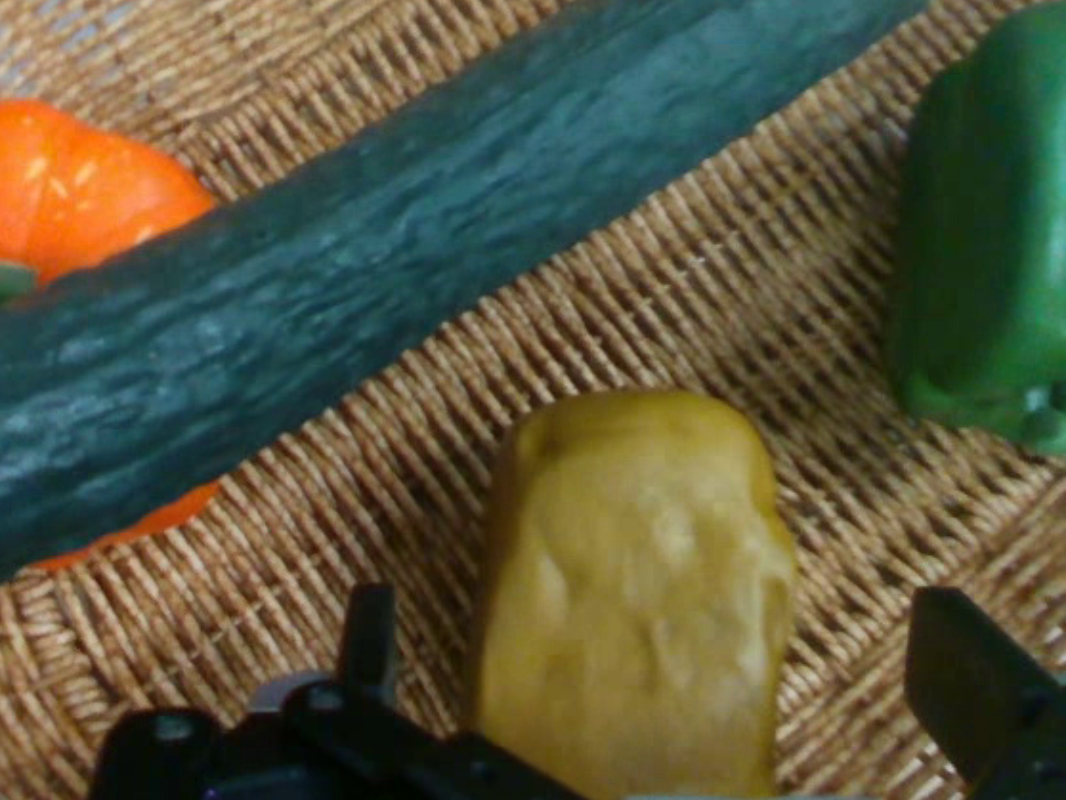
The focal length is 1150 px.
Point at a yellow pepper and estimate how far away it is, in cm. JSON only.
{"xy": [631, 634], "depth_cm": 18.4}
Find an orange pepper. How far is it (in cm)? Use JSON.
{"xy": [41, 191], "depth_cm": 19.1}
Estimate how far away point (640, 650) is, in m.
0.18
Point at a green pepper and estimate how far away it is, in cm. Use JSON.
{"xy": [975, 344], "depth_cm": 20.2}
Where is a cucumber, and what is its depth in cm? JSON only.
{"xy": [10, 440], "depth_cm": 14.3}
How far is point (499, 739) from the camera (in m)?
0.18
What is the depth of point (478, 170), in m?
0.18
